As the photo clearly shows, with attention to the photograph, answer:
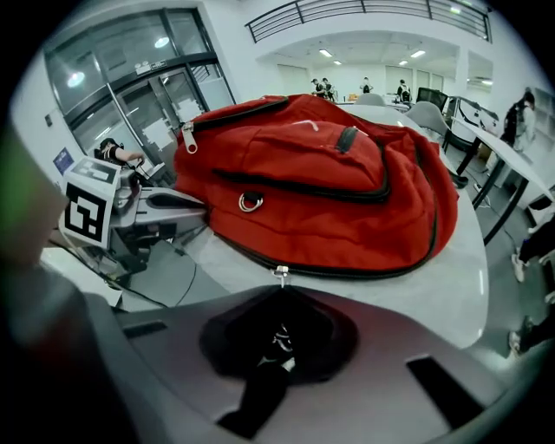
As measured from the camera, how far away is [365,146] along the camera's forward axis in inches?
5.10

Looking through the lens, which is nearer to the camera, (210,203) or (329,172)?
(329,172)

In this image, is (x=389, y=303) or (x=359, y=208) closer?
(x=389, y=303)

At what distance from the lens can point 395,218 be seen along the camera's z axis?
0.097 metres

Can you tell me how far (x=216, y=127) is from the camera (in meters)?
0.140

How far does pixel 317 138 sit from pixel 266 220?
0.110 meters

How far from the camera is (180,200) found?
171 mm

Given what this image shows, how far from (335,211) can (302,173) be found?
5.1cm

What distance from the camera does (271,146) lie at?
13.7cm

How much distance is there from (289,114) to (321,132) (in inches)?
4.28

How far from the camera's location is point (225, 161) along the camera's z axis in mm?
148

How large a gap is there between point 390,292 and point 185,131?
0.279 m

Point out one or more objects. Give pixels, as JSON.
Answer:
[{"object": "metal ring", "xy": [251, 202]}]

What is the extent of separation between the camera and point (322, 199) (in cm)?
13.8

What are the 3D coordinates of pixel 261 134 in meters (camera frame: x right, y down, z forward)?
(-0.024, -0.103, 0.139)

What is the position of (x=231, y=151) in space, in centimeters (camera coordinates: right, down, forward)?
(-6.1, -8.5, 14.3)

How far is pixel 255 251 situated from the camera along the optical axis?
0.453 ft

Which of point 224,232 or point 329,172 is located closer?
point 329,172
